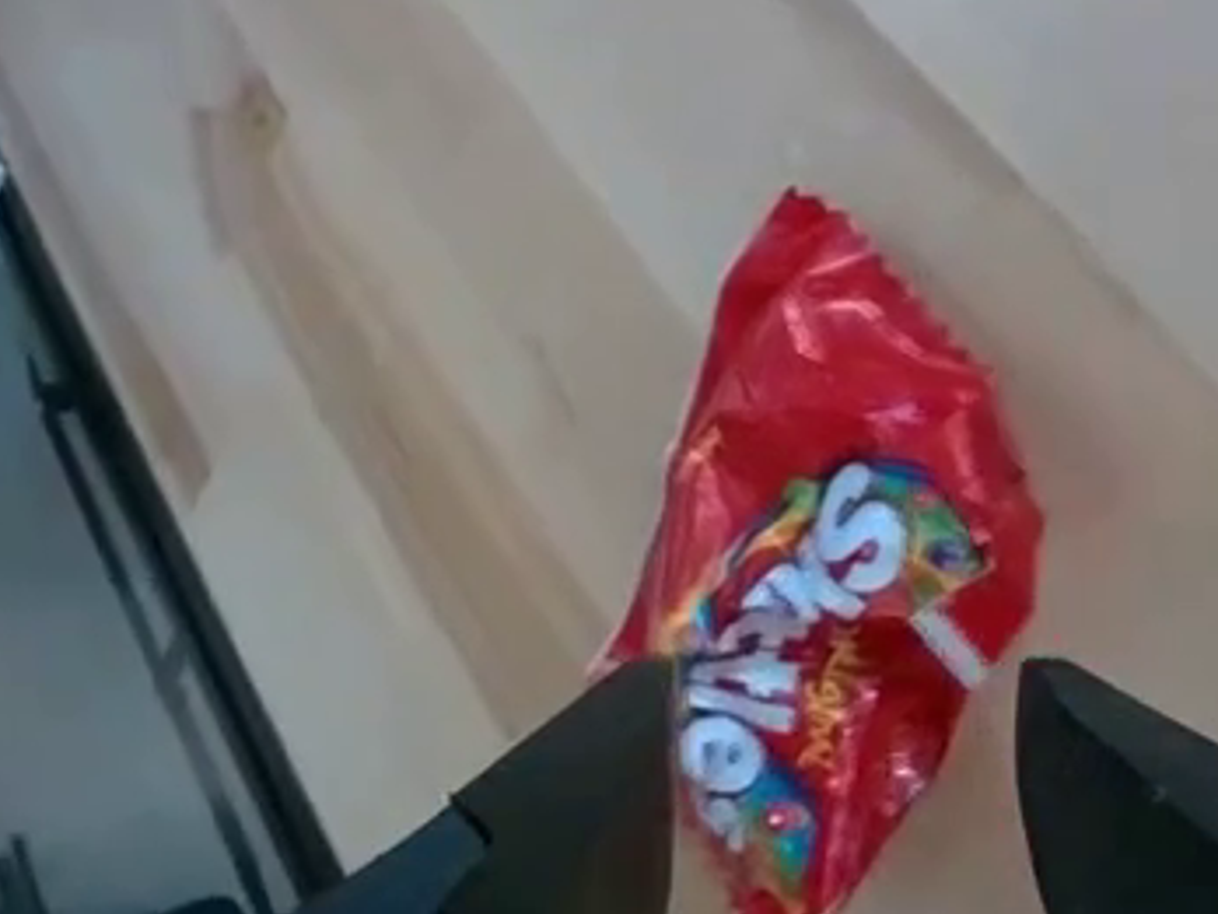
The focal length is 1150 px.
**How long is it, the red candy packet? No need to be exact.**
about 72 mm

